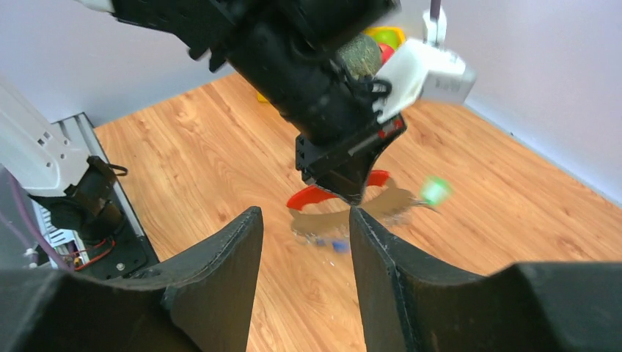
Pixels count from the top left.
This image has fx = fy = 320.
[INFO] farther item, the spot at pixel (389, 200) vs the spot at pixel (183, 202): the spot at pixel (183, 202)
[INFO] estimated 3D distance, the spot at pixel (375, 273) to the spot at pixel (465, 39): 74.9 centimetres
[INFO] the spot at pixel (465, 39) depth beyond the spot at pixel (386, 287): 60.5 centimetres
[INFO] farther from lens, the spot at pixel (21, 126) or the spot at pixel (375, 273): the spot at pixel (21, 126)
